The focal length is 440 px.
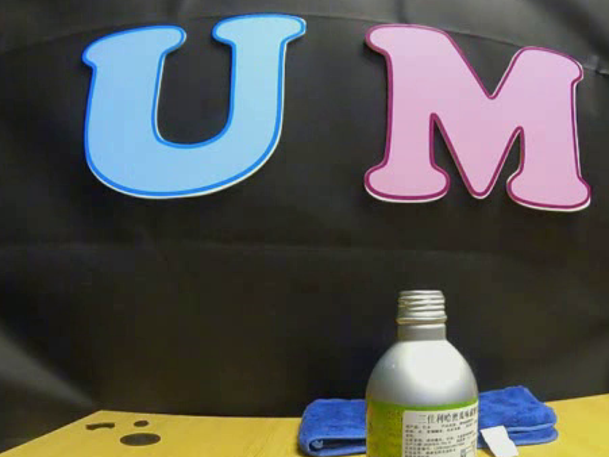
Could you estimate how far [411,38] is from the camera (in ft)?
1.772

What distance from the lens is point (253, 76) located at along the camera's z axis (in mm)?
531

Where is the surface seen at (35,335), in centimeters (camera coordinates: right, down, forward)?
(-38.7, 14.9, 51.1)

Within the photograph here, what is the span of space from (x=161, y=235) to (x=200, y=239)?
0.171 ft

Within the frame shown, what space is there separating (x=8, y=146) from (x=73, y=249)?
0.217m

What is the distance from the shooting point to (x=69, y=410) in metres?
0.510

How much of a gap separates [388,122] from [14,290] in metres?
0.569

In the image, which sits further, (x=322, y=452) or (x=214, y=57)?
(x=214, y=57)

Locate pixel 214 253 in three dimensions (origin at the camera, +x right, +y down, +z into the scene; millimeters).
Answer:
(-112, 32, 527)

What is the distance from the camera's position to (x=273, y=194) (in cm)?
53.0

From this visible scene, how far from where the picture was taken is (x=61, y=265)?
20.44 inches

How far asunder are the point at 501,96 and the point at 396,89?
0.498ft

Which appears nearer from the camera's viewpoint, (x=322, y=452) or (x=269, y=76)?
(x=322, y=452)

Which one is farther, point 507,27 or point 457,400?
point 507,27

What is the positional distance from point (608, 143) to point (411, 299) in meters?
0.575

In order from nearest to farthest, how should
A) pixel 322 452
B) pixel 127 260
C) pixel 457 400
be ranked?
pixel 457 400, pixel 322 452, pixel 127 260

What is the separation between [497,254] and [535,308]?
0.359ft

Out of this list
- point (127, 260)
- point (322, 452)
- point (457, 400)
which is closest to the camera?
point (457, 400)

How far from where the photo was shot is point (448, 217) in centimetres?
53.6

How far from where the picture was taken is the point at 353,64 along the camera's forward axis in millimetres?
538

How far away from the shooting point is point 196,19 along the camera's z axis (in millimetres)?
535

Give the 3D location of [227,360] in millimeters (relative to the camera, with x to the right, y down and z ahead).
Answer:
(-103, 189, 527)

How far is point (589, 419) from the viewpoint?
42.1 cm
